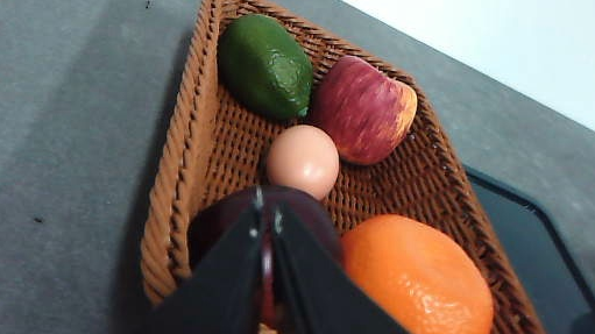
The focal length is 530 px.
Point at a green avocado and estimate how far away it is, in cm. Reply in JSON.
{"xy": [266, 64], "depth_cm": 35.4}
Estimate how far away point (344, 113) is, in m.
0.35
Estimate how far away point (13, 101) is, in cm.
29.0
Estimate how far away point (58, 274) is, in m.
0.23
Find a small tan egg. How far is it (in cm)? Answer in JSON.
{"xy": [303, 160], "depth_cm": 29.8}
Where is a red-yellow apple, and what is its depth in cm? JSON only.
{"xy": [361, 109], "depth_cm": 35.1}
